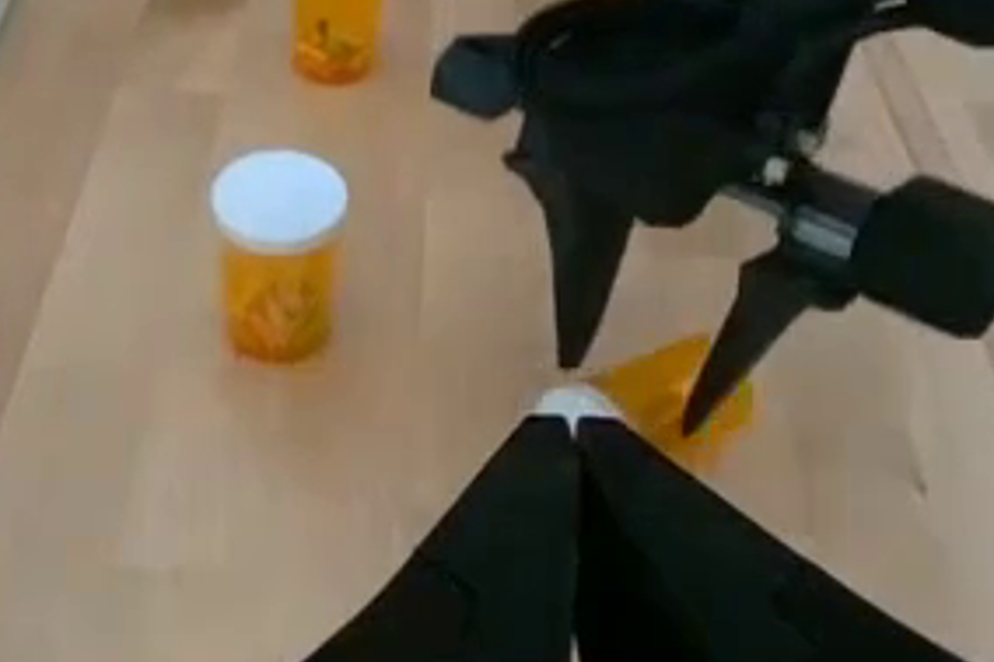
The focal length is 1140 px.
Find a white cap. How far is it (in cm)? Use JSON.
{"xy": [274, 194], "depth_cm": 38.2}
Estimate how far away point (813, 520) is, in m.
0.40
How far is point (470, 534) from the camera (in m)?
0.08
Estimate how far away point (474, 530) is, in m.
0.08
